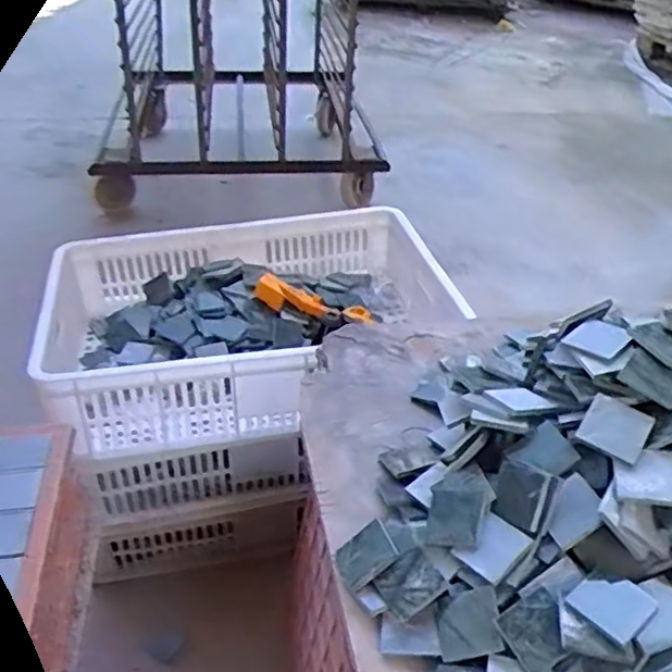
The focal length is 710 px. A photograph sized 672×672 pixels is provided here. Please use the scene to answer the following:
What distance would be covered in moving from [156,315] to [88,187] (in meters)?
0.839

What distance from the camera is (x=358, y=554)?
2.082ft

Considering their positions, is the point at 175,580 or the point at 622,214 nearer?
the point at 175,580

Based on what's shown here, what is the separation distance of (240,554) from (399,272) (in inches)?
21.69

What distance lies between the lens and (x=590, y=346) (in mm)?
667

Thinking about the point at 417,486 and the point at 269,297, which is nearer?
the point at 417,486

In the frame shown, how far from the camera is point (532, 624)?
548mm

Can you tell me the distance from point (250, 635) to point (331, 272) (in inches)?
24.00

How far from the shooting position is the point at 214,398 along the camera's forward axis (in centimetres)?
96.1

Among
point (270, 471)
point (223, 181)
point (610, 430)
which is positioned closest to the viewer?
point (610, 430)

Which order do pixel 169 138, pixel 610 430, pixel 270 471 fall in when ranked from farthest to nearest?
1. pixel 169 138
2. pixel 270 471
3. pixel 610 430

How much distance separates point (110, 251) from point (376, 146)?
3.481 ft

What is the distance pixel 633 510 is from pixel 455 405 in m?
0.205

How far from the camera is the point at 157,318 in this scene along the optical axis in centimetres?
112.3

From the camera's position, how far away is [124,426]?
0.944 meters

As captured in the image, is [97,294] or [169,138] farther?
[169,138]

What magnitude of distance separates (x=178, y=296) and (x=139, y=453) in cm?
28.6

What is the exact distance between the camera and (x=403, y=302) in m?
1.245

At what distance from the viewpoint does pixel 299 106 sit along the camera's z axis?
2.128m

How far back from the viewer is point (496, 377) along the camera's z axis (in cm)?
71.6

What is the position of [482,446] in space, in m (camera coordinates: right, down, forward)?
(0.139, 0.105, 0.678)

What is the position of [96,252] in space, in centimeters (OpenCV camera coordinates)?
(-37.7, -13.1, 112.2)

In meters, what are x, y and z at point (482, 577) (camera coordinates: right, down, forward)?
(0.121, 0.200, 0.590)
